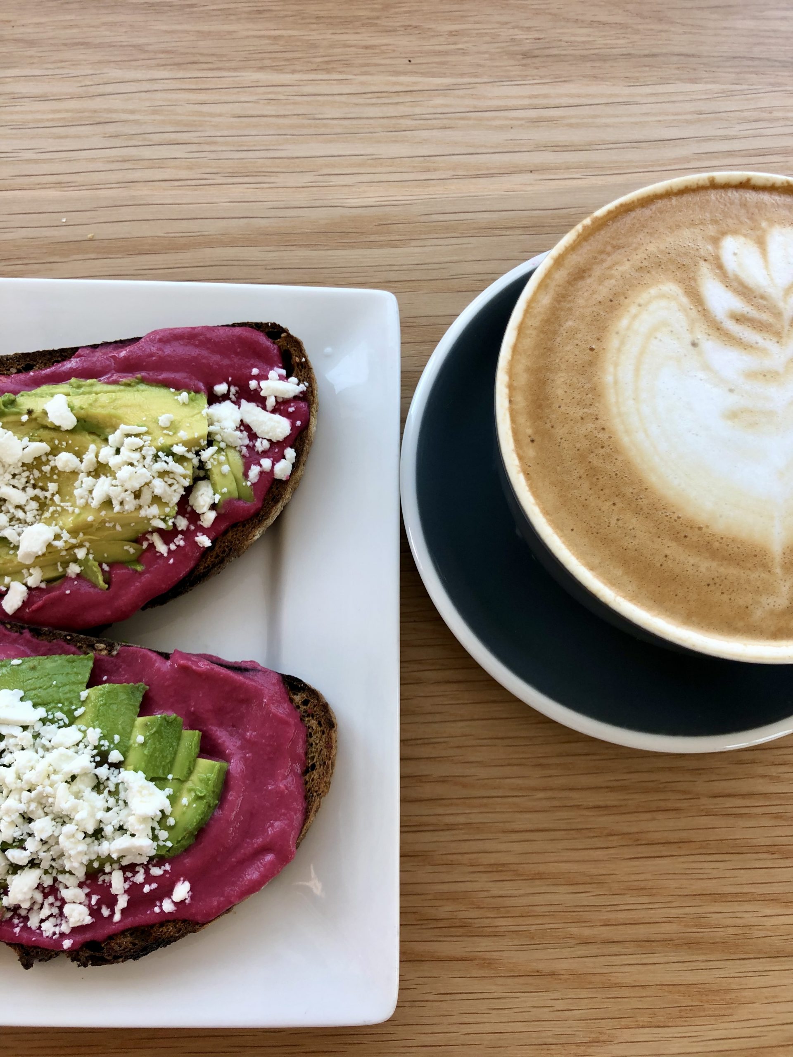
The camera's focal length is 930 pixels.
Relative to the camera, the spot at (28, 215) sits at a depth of 28.0cm.
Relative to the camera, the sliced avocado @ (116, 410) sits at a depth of 23.4cm.
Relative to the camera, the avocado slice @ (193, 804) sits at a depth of 21.7cm.
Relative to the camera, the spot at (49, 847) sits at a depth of 21.5cm.
